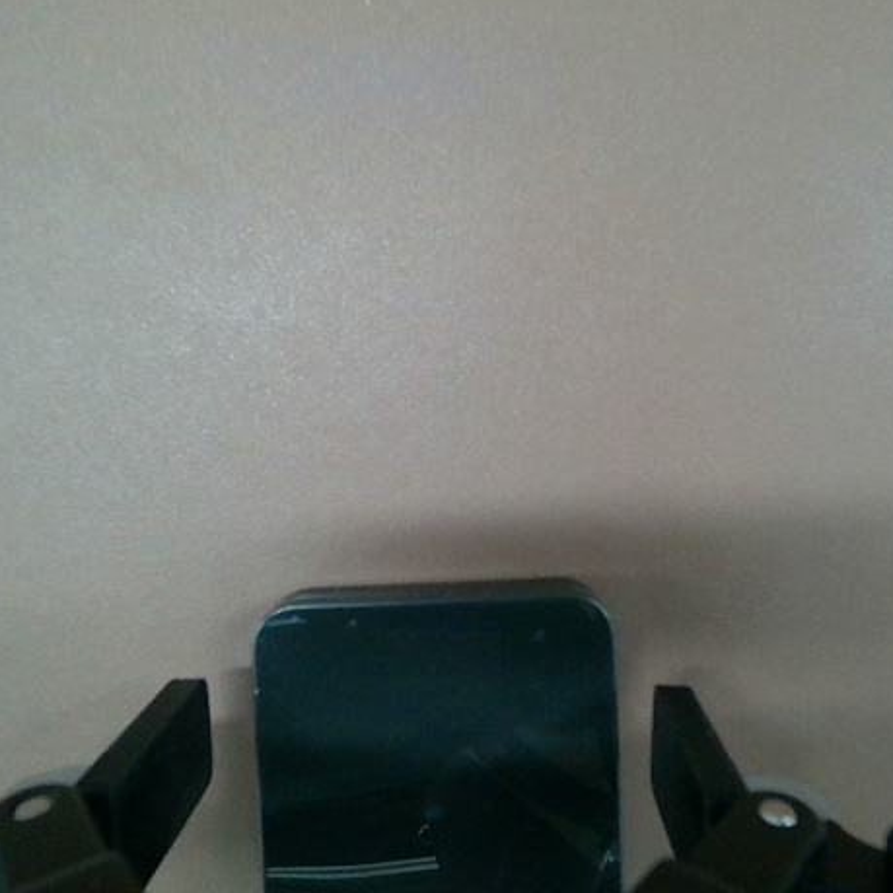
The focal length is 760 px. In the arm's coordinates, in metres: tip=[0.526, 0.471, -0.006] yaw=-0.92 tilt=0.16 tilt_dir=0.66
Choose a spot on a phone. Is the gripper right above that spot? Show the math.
Phone: pixel (436, 718)
Where the gripper would land: (437, 703)
Gap right in the image ~ 0.001 m
Gap up in the image ~ 0.001 m
Image right, in the arm's axes = (cos(yaw), sin(yaw)) = (cos(-0.92), sin(-0.92)) = (0.606, -0.796)
Image up, in the arm's axes = (-sin(yaw), cos(yaw)) = (0.796, 0.606)
Move = gap right * image right + gap up * image up = 0.001 * (0.606, -0.796) + 0.001 * (0.796, 0.606) = (0.001, 0.000) m
New position = tip + move = (0.526, 0.471) + (0.001, 0.000) = (0.527, 0.471) m
Distance to move = sqrt(0.001**2 + 0.000**2) = 0.001 m
Lined up (within 0.02 m)? 0.001 < 0.02, so yes
